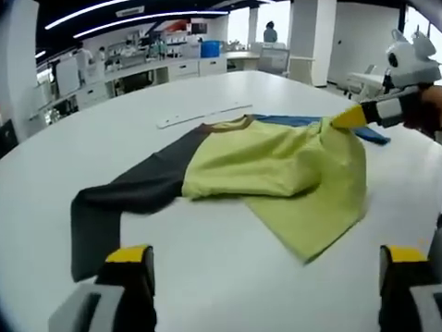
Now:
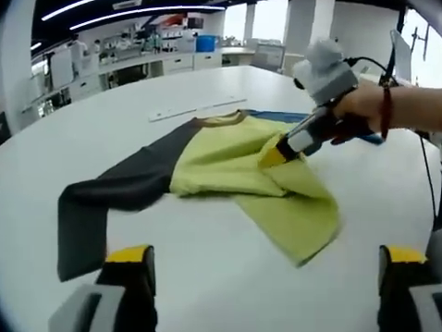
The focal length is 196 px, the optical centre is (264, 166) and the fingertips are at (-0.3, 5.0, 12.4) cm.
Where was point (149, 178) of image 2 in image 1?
[161, 183]
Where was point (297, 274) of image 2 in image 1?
[303, 272]
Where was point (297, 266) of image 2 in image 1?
[303, 264]
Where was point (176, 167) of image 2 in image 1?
[186, 172]
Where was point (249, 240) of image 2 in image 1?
[257, 241]
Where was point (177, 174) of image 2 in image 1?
[188, 178]
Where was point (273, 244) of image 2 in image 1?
[281, 243]
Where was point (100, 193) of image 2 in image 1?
[112, 198]
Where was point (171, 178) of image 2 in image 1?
[183, 182]
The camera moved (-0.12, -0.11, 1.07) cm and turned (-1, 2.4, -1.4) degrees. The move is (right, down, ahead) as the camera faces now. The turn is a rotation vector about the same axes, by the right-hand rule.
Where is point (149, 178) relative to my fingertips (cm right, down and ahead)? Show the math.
Match in image 1: (161, 183)
Lens distortion: too large to triangulate
Depth by eye ≈ 25.3 cm
Right of the camera ≈ -17.0 cm
Down from the camera ≈ 1.8 cm
Offset = (right, down, depth) − fingertips = (-17.0, 1.8, 25.3) − (-0.3, 5.0, 12.4) = (-16.7, -3.2, 12.9) cm
Between the fingers? no
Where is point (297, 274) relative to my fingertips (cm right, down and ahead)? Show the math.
Match in image 1: (303, 272)
Lens distortion: too large to triangulate
Depth by eye ≈ 17.6 cm
Right of the camera ≈ 3.4 cm
Down from the camera ≈ 11.1 cm
Offset = (right, down, depth) − fingertips = (3.4, 11.1, 17.6) − (-0.3, 5.0, 12.4) = (3.7, 6.1, 5.2) cm
Between the fingers? no
